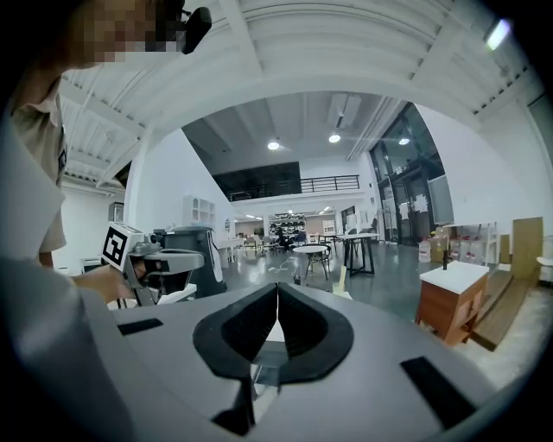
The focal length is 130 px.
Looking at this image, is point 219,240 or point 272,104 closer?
point 219,240

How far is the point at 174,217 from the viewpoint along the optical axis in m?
2.387

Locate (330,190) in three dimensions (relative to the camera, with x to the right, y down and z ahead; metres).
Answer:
(2.810, -1.538, 6.722)

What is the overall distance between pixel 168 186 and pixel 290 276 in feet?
10.532

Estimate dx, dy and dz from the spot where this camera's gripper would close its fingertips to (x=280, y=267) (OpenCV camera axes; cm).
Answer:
(5.2, 124.9, 325.7)

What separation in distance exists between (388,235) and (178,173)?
7.803 m

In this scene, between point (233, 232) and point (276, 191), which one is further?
point (276, 191)

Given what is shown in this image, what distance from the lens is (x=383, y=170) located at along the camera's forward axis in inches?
188.33

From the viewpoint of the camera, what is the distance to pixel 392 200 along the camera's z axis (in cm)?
428.6

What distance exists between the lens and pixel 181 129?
251.7 centimetres

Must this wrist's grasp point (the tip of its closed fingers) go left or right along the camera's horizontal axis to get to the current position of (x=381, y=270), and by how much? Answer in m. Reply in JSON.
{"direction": "right", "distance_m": 2.078}

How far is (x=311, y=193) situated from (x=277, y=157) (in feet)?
9.525

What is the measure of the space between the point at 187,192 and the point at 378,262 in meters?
5.028

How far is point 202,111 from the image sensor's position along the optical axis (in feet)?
3.704

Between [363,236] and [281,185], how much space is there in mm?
5852

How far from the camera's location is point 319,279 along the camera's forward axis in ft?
7.428

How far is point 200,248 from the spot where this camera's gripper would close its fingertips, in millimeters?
1701

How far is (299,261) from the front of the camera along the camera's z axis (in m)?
3.833

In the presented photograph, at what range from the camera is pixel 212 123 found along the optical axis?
5.015 metres

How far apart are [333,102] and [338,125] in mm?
900

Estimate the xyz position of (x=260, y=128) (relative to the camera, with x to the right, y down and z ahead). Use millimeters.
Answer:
(-947, -4717, 5963)

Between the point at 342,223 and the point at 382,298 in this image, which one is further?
the point at 342,223

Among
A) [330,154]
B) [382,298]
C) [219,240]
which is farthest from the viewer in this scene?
[330,154]

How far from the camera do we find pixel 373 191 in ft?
17.283

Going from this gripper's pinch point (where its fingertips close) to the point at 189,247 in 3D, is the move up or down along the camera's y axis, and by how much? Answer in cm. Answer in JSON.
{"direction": "down", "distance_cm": 29.0}

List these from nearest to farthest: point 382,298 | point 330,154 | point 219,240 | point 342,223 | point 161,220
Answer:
point 382,298 → point 161,220 → point 219,240 → point 330,154 → point 342,223

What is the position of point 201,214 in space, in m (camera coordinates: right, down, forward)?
(-1.967, -0.105, 3.053)
